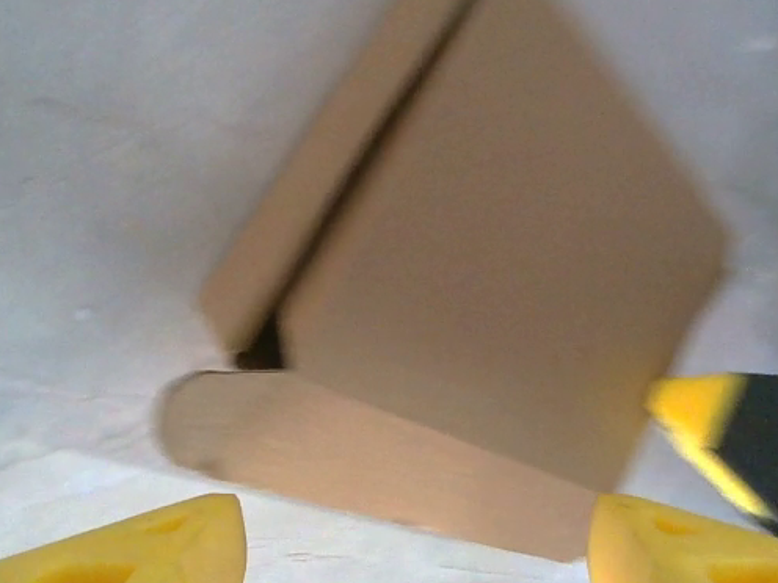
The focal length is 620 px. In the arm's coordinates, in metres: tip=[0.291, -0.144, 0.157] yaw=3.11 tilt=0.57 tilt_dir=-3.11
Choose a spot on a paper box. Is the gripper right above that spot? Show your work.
Paper box: pixel (501, 231)
Spot straight below the gripper: (181, 253)
Offset right in the image ~ 0.090 m
Offset up in the image ~ 0.007 m
Image right, in the arm's axes = (cos(yaw), sin(yaw)) = (cos(3.11), sin(3.11)) = (-1.000, 0.032)
Image up, in the arm's axes = (-sin(yaw), cos(yaw)) = (-0.032, -1.000)
Move = offset right * image right + offset up * image up = 0.090 * (-1.000, 0.032) + 0.007 * (-0.032, -1.000) = (-0.090, -0.004) m
Target = tip + move = (0.291, -0.144) + (-0.090, -0.004) = (0.201, -0.148) m
Distance to move = sqrt((-0.090)**2 + (-0.004)**2) = 0.090 m
Lined up (within 0.02 m)? 0.090 >= 0.02, so no
